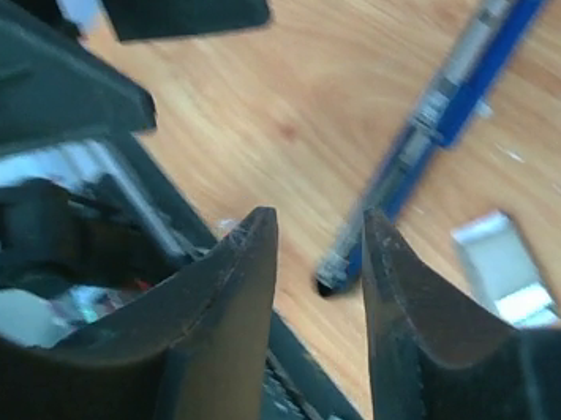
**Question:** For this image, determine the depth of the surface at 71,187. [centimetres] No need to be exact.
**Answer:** I'd say 70 centimetres.

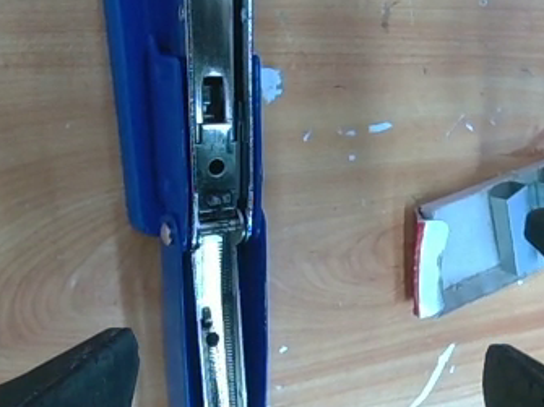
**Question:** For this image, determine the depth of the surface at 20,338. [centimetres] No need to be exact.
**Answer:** I'd say 17 centimetres.

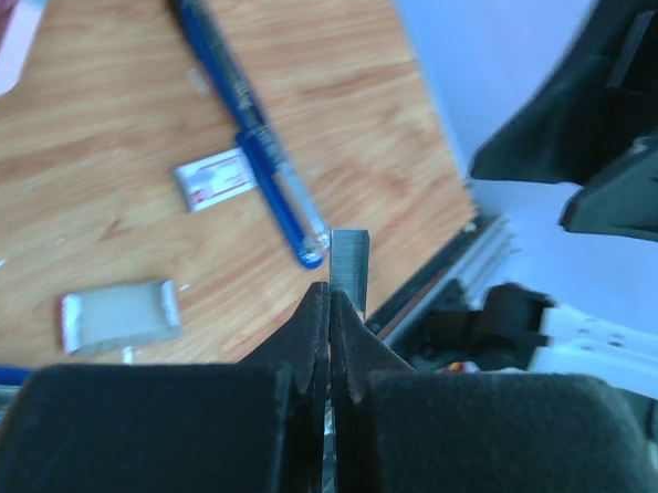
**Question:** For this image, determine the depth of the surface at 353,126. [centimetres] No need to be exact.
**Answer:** I'd say 53 centimetres.

